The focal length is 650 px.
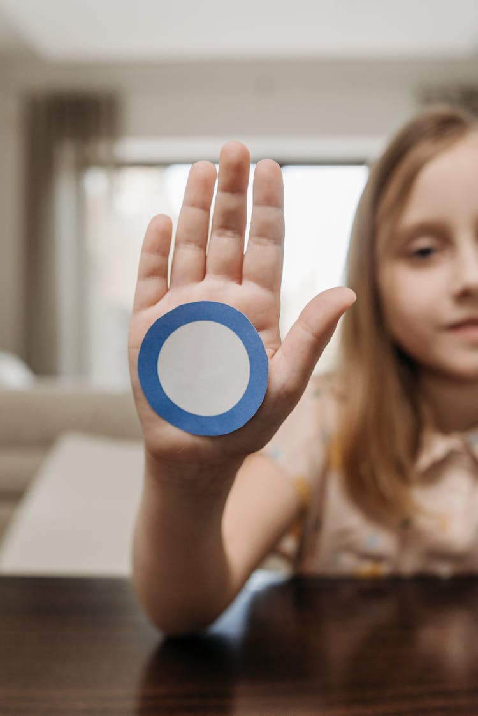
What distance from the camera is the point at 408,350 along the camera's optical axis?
0.77m

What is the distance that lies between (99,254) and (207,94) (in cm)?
140

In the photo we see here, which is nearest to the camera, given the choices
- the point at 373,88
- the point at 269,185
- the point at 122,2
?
the point at 269,185

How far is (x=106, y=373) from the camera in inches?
200

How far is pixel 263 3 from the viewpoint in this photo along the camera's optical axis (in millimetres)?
3781

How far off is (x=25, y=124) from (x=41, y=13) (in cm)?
95

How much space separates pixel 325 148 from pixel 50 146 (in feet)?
6.66

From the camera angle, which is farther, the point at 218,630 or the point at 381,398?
the point at 381,398

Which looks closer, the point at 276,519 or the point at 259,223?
the point at 259,223

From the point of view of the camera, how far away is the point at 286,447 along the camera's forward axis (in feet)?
2.78

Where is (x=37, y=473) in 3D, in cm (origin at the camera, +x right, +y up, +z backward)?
(-56, -32, -179)

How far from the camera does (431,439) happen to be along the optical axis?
852mm

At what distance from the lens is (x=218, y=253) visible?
16.1 inches

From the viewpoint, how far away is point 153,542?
18.5 inches

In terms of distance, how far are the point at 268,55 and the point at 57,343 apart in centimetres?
254

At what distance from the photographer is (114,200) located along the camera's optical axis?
4.79 metres

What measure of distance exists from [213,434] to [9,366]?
288 centimetres

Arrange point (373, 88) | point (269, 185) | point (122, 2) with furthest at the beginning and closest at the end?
point (373, 88)
point (122, 2)
point (269, 185)

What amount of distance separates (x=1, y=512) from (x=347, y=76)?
13.2 ft

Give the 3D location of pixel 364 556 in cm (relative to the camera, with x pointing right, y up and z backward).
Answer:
(17, -27, -87)

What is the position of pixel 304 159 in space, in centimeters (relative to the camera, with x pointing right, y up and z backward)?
(50, 151, -495)

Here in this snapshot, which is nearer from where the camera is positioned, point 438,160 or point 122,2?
point 438,160

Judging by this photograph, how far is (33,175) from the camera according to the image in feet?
15.5
